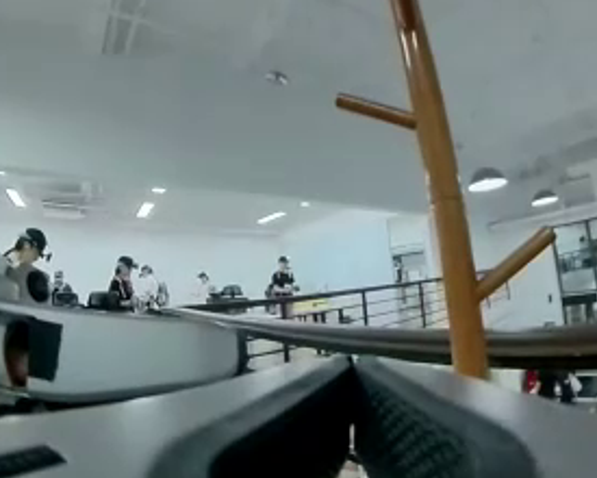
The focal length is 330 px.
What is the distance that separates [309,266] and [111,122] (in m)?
3.632

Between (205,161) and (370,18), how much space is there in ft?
7.551

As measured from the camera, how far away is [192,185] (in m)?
3.653

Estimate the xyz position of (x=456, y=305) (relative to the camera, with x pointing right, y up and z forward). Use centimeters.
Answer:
(13.4, -6.0, 26.1)

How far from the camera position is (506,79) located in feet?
10.358

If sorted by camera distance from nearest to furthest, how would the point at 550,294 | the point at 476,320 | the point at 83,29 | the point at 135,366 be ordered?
the point at 135,366 → the point at 476,320 → the point at 83,29 → the point at 550,294

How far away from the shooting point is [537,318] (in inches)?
205.90

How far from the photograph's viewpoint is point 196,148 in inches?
138.13

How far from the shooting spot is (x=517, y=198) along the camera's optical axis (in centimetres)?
515.3

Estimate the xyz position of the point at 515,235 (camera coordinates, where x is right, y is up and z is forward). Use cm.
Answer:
(403.7, -3.3, 531.7)

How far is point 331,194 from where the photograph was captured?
4.371 meters

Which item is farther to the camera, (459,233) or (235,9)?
(235,9)

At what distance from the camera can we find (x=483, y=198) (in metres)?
5.334

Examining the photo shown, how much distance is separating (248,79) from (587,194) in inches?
231.14

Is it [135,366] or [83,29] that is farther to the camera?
[83,29]

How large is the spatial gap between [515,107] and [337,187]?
9.054 ft

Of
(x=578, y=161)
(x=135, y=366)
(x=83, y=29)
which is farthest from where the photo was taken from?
(x=578, y=161)

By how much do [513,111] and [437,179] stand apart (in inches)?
187.21

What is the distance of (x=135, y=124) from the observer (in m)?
3.174

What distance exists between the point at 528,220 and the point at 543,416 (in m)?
6.736

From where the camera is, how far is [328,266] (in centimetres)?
550.4

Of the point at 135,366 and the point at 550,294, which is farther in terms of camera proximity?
the point at 550,294

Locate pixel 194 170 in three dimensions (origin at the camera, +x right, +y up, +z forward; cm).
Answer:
(-117.4, 73.8, 359.5)
